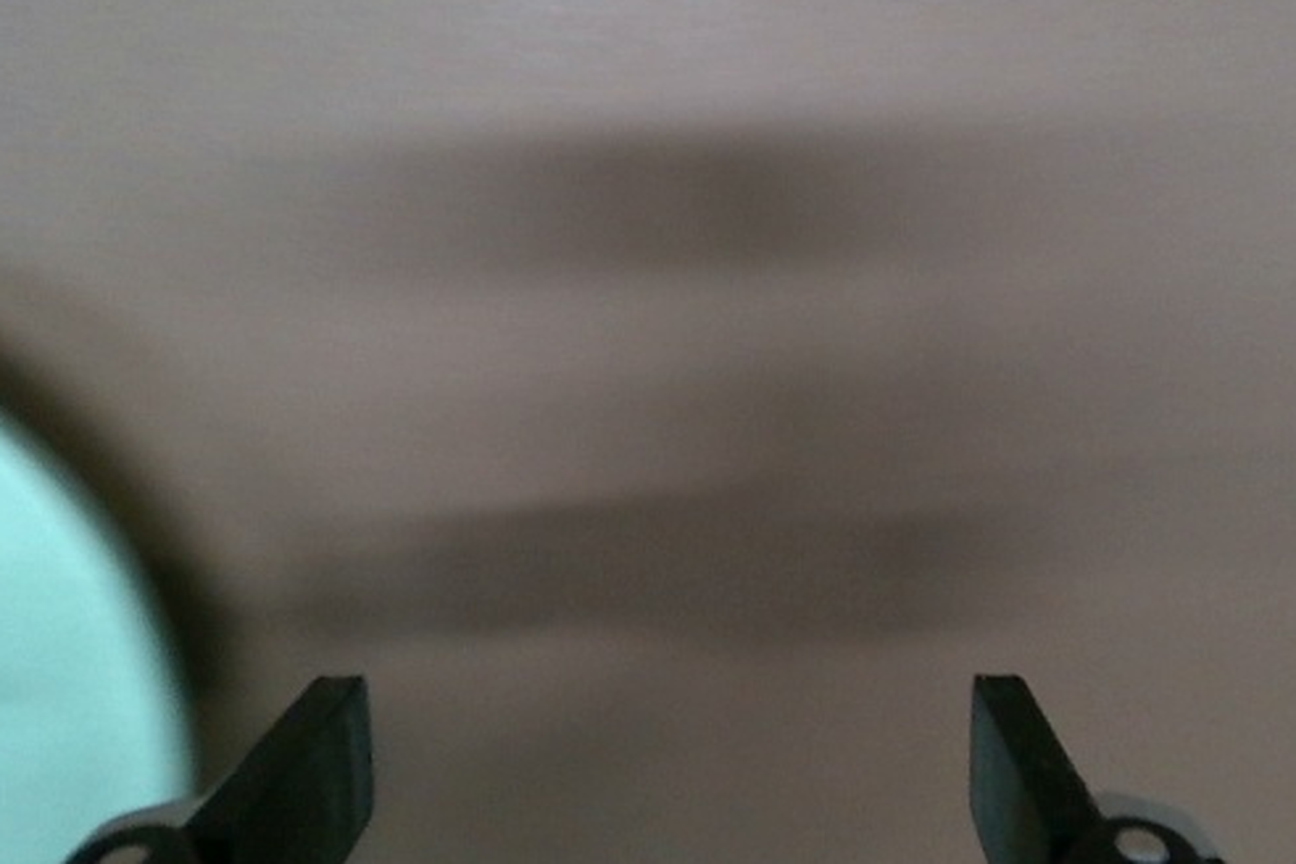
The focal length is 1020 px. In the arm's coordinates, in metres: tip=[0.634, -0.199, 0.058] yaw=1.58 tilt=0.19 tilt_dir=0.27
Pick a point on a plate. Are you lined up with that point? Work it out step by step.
Plate: at (19, 567)
Spot straight below the gripper: (676, 516)
Offset right in the image ≈ -0.137 m
Offset up in the image ≈ -0.002 m
Image right, in the arm's axes = (cos(yaw), sin(yaw)) = (cos(1.58), sin(1.58)) = (-0.009, 1.000)
Image up, in the arm's axes = (-sin(yaw), cos(yaw)) = (-1.000, -0.009)
Move = offset right × image right + offset up × image up = -0.137 × (-0.009, 1.000) + (-0.002) × (-1.000, -0.009) = (0.003, -0.137) m
New position = tip + move = (0.634, -0.199) + (0.003, -0.137) = (0.637, -0.336) m
Length of the move = √(0.003² + (-0.137)²) = 0.137 m
Lined up (within 0.02 m)? 0.137 ≥ 0.02, so no
